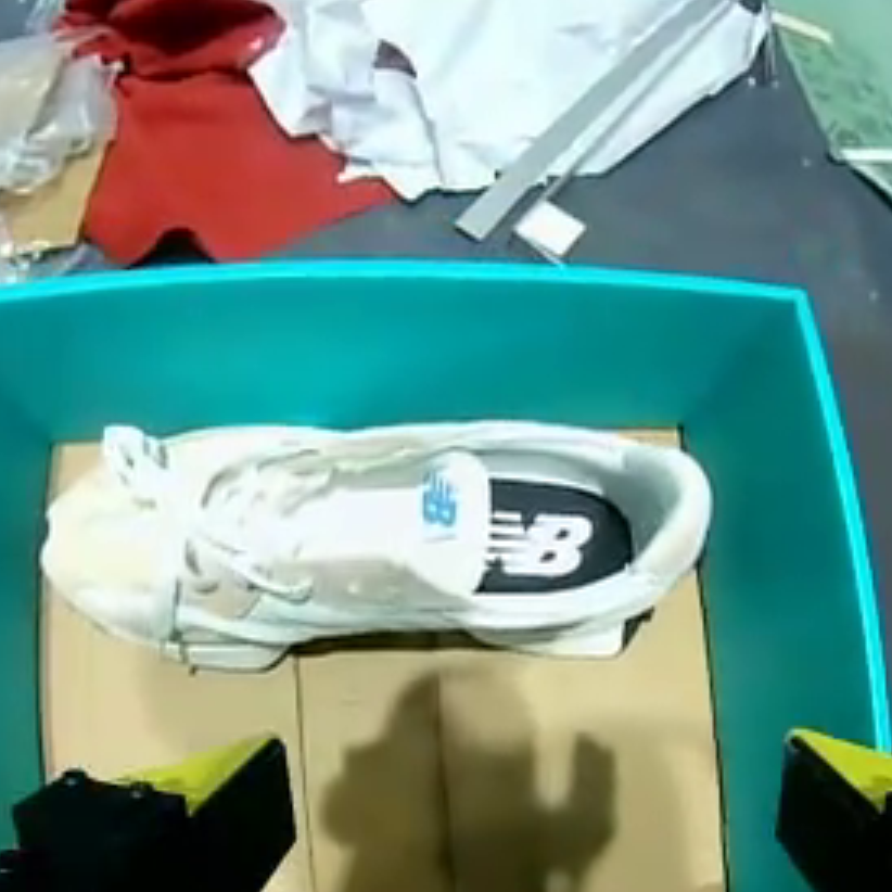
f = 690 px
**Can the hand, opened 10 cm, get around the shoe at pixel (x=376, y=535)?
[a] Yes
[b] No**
[a]

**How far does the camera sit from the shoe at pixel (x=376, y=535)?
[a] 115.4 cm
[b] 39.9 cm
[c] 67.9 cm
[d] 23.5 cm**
[d]

